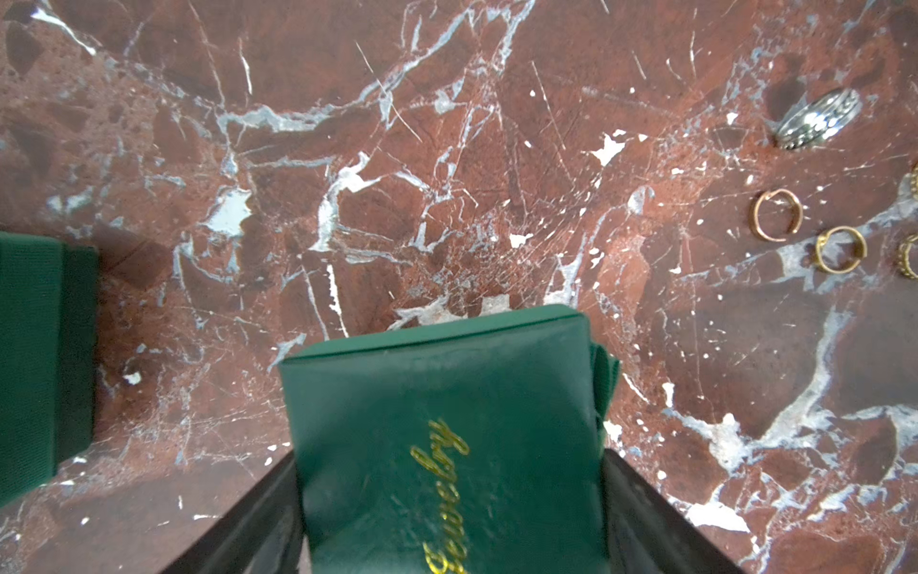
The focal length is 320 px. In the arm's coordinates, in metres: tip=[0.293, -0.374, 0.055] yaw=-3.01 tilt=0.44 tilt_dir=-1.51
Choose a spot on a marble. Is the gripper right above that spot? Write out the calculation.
Marble: pixel (317, 170)
Going straight down, the gripper lands at: (454, 406)
Gap right in the image ~ -0.055 m
Gap up in the image ~ 0.094 m
Image right, in the arm's axes = (cos(yaw), sin(yaw)) = (cos(-3.01), sin(-3.01)) = (-0.991, -0.131)
Image up, in the arm's axes = (-sin(yaw), cos(yaw)) = (0.131, -0.991)
Move = gap right * image right + gap up * image up = -0.055 * (-0.991, -0.131) + 0.094 * (0.131, -0.991) = (0.067, -0.086) m
Target = tip + move = (0.293, -0.374) + (0.067, -0.086) = (0.360, -0.460) m
Distance to move = sqrt(0.067**2 + (-0.086)**2) = 0.109 m
Lined up (within 0.02 m)? 0.109 >= 0.02, so no
